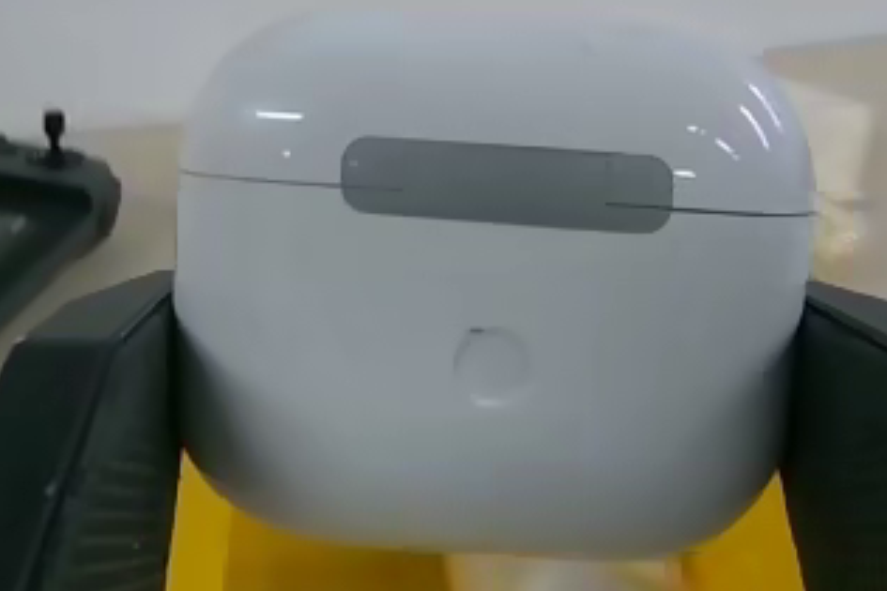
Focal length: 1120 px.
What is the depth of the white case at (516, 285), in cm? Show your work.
Real size ≈ 5.0 cm
Endpoints: (179, 271), (800, 298)
Size in pixels = √((800 − 179)² + (298 − 271)²) = 622 px
Depth = focal length × real size ÷ size in pixels = 1120 × 5.0 ÷ 622 = 9.0 cm
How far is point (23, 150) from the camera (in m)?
0.523
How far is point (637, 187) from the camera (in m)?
0.085
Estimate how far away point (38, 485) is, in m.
0.064
